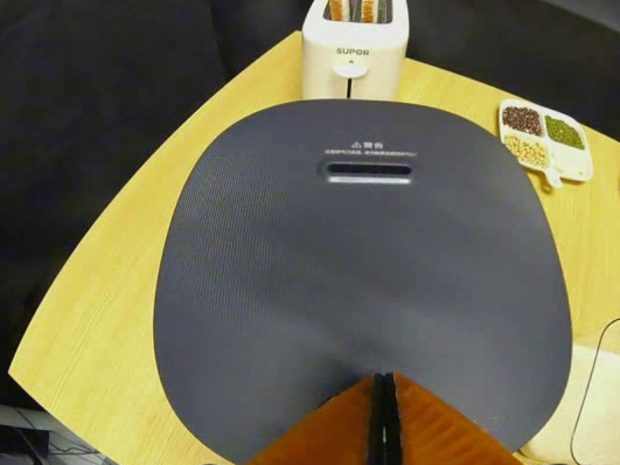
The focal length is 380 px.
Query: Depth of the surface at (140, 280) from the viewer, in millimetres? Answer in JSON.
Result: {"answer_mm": 347}
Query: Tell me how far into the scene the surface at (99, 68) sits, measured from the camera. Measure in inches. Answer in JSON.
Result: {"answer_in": 22}
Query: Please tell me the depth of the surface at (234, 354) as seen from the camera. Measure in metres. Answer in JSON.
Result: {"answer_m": 0.14}
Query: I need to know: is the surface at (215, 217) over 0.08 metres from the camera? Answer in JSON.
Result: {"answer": true}
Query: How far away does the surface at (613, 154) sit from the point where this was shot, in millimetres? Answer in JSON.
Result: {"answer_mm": 428}
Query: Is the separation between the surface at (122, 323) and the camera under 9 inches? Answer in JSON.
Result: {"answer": false}
